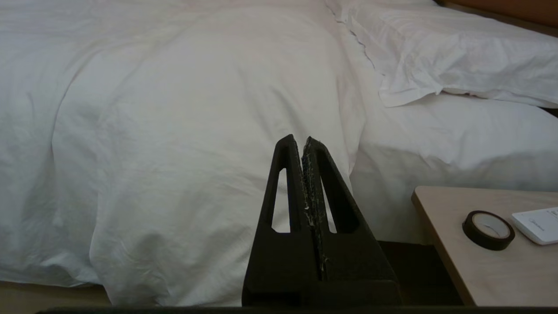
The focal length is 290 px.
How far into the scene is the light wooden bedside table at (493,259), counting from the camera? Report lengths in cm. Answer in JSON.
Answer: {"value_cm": 34.8}
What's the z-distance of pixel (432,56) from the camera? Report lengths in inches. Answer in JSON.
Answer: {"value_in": 21.0}
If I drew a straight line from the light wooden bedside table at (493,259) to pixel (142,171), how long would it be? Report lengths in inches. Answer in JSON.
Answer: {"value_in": 18.5}
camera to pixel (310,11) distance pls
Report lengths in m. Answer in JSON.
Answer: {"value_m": 0.832}
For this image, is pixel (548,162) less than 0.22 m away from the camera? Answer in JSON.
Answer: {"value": false}
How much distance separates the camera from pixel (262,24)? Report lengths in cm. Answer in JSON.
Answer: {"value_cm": 61.5}
